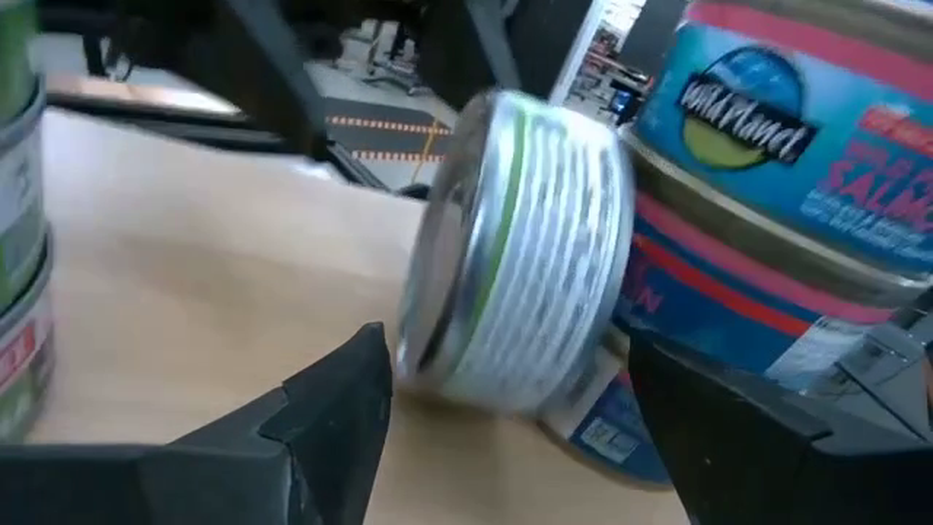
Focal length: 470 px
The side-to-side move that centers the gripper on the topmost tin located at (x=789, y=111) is 5.3 cm to the right.
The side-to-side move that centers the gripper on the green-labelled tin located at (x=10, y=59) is 7.3 cm to the left.
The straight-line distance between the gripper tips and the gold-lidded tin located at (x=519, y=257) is 2.5 cm.
